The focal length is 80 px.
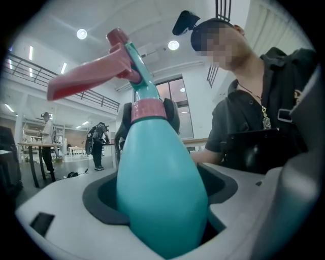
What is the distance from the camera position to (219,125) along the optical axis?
0.273 meters

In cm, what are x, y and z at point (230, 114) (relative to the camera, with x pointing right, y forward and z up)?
(24.1, 22.1, 5.2)

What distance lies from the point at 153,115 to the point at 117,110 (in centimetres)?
577.3

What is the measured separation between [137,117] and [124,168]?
5.3 centimetres

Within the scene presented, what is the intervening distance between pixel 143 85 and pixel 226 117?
0.984 feet

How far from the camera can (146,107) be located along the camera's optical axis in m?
0.085

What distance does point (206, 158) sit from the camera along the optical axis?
1.004 ft

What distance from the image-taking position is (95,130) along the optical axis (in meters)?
1.502

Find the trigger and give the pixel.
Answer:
(86, 78)

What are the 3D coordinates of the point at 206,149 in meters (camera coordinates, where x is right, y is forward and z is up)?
(0.207, 0.337, -0.101)

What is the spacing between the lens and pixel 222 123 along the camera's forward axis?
0.261 metres

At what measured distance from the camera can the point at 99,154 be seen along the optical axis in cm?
153.4

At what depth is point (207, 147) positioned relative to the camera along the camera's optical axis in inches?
13.31

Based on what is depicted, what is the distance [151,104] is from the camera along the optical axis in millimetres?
87

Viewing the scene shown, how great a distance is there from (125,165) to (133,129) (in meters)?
0.034
